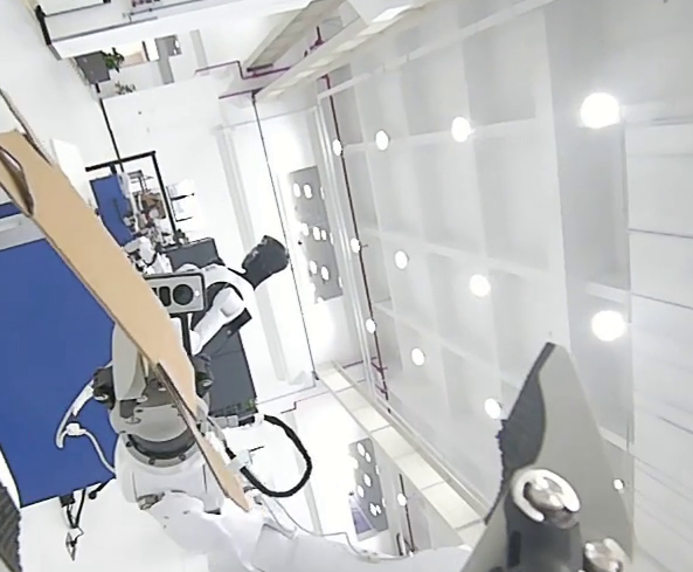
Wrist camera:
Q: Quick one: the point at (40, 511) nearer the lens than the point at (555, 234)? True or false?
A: True.
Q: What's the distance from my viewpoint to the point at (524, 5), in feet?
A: 14.4 ft.
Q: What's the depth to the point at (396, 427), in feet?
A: 23.4 ft.
